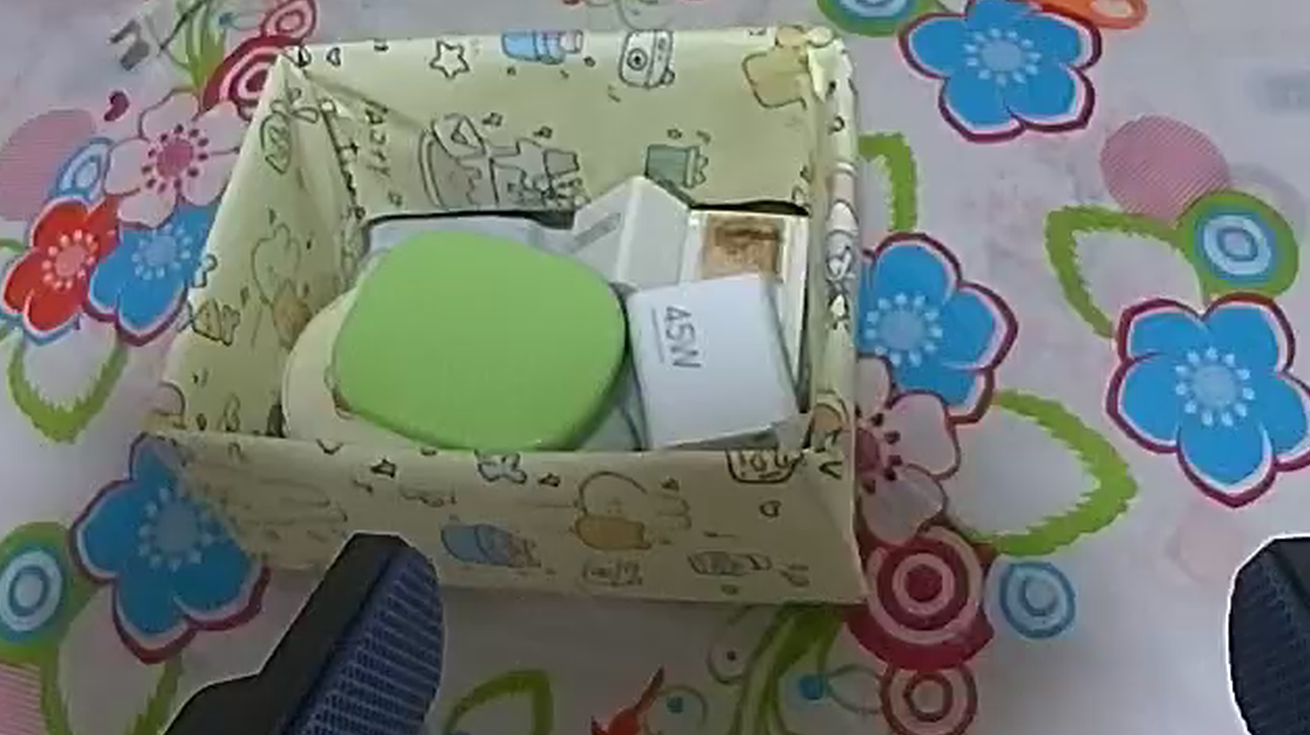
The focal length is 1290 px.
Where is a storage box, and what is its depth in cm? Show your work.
Pixel: (742, 117)
Opposite edges: (505, 36), (505, 585)
Size in the image = 585 - 36 = 549 px
Real size ≈ 17.5 cm
Depth = focal length * real size / size in the image = 1290 * 17.5 / 549 = 41.1 cm
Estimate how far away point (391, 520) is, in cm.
34.1
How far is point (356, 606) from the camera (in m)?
0.102
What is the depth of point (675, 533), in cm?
34.0
